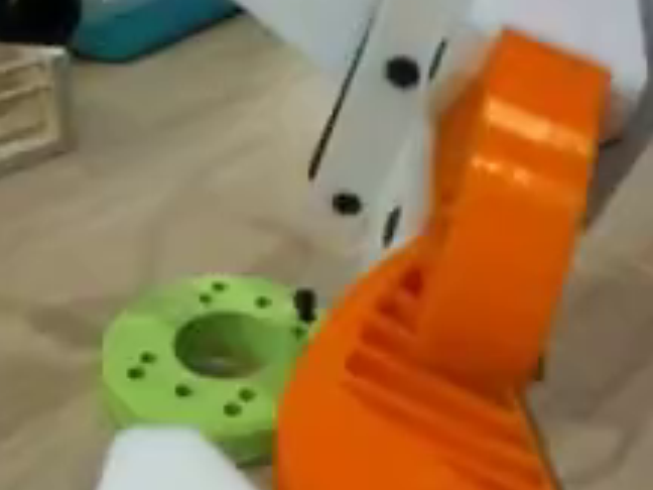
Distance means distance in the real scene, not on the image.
How far do you reckon pixel (334, 355) is from pixel (430, 146)? Round it. Say it as you would aloud.
Answer: Five centimetres.
How far do you reckon pixel (588, 252) is from pixel (433, 288)? Round it. Say it as you would aloud.
Answer: Thirty-five centimetres.
How far do you reckon pixel (606, 222) is from pixel (161, 346)? Round it. Say it as you would aloud.
Answer: Twenty-four centimetres.
distance camera pixel (606, 222)
Round it. Say it as you would aloud.
Answer: Fifty-three centimetres.
From the camera, how far is pixel (161, 346)? Round it. Say it as you would aloud.
Answer: Forty centimetres.
At what distance from the camera does pixel (334, 355) appear? Round it. Say it as you would aloud.
Answer: Seventeen centimetres.
Pixel (588, 252) is it farther from camera than pixel (198, 62)? Write 1 for yes and 0 for no.
Answer: 0
how much further is pixel (430, 146) than pixel (433, 288) from the cam
Round it. Say it as you would aloud.
Answer: Four centimetres.
